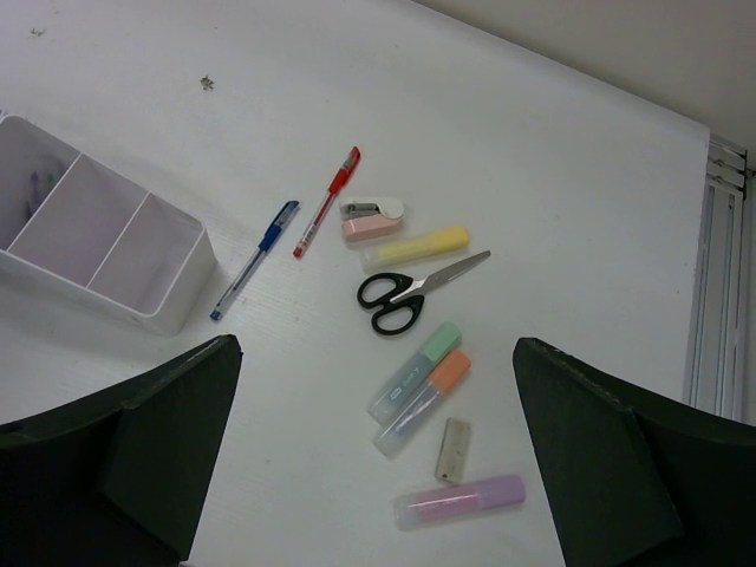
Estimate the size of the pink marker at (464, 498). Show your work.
Actual span ≈ 11.7 cm
Edge pixels: (395, 515), (524, 484)
Span in the image = √((524 − 395)² + (515 − 484)²) = 133 px
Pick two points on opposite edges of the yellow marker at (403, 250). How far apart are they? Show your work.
Actual span ≈ 11.5 cm
Edge pixels: (362, 261), (468, 234)
Span in the image = √((468 − 362)² + (261 − 234)²) = 109 px
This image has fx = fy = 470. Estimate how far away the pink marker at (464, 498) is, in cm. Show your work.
Depth = focal length × actual span / span in the image = 470 × 11.7 / 133 = 41.3 cm
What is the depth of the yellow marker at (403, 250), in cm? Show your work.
Depth = focal length × actual span / span in the image = 470 × 11.5 / 109 = 49.6 cm
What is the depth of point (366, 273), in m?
0.476
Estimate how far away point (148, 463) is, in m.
0.093
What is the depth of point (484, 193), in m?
0.533
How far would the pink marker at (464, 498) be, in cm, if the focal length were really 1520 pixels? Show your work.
Depth = focal length × actual span / span in the image = 1520 × 11.7 / 133 = 133.7 cm
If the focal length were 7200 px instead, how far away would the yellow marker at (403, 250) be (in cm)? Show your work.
Depth = focal length × actual span / span in the image = 7200 × 11.5 / 109 = 759.6 cm
